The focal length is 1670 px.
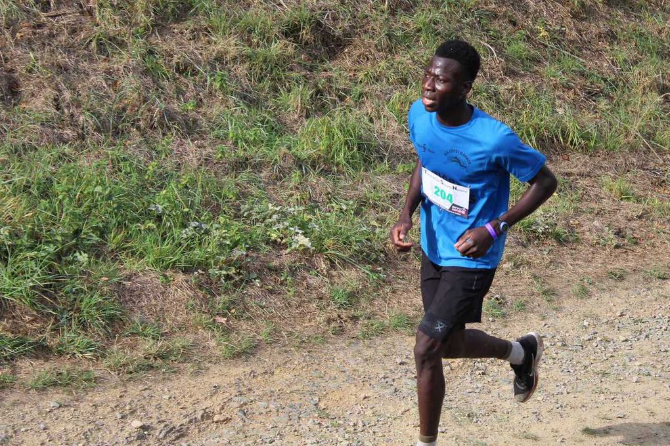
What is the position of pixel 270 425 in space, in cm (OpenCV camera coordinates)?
(-32, 100, 820)

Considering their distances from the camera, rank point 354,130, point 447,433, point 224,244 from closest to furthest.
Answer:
point 447,433 < point 224,244 < point 354,130

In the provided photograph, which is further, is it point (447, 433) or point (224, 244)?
point (224, 244)

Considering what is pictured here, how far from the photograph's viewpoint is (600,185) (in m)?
14.8

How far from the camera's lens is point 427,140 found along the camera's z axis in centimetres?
703

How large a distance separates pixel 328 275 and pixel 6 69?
11.5ft

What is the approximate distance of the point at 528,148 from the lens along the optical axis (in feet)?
22.0

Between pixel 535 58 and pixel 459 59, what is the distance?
34.9ft

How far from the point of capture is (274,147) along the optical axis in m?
13.1

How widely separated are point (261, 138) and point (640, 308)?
11.2 ft

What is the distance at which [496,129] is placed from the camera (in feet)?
21.8

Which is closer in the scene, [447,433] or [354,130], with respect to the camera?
[447,433]

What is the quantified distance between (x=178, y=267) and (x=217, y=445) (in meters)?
2.70

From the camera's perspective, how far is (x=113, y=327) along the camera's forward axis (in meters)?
9.37

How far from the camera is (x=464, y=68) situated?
677 cm

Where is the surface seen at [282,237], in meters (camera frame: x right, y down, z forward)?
(-0.35, 0.09, 11.26)

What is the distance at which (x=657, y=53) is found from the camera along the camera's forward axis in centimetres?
1848

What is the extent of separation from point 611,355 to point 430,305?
332 cm

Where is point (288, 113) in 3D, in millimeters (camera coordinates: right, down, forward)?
(-395, -925, 14078)

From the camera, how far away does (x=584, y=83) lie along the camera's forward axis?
17.0 metres

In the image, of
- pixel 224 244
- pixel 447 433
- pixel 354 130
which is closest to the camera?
pixel 447 433

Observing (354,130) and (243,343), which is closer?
(243,343)

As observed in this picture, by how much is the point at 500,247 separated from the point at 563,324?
159 inches
